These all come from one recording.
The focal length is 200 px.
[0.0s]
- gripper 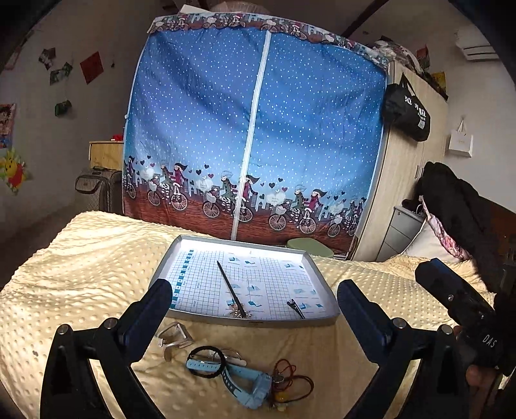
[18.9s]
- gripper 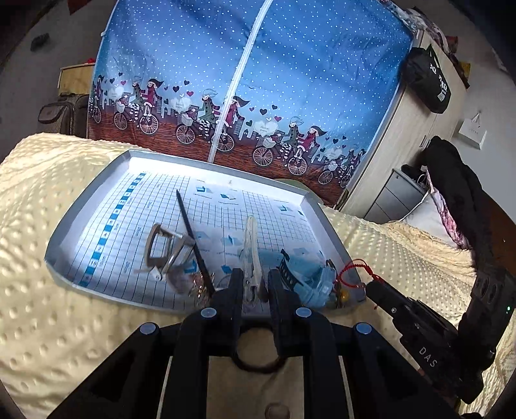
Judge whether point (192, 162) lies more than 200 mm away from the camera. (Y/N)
Y
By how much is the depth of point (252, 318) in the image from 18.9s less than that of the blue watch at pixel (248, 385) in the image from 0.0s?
36 mm
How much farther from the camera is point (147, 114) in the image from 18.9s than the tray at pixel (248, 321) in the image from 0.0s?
408 mm
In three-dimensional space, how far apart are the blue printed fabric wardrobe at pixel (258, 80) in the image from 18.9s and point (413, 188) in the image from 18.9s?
~999 mm
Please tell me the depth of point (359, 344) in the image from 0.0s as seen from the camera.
~291 mm
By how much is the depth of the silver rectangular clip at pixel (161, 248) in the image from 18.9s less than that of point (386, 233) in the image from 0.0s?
1014 mm
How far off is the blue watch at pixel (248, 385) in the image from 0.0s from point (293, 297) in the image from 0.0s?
~225 mm
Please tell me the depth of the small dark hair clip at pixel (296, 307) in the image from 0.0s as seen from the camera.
~369 mm
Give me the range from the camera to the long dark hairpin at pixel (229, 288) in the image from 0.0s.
~389 mm
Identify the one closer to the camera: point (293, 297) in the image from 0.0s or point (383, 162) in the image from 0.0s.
Point (293, 297) in the image from 0.0s
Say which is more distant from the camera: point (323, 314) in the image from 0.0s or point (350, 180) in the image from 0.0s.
Point (350, 180) in the image from 0.0s
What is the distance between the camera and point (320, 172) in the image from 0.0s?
~991 mm
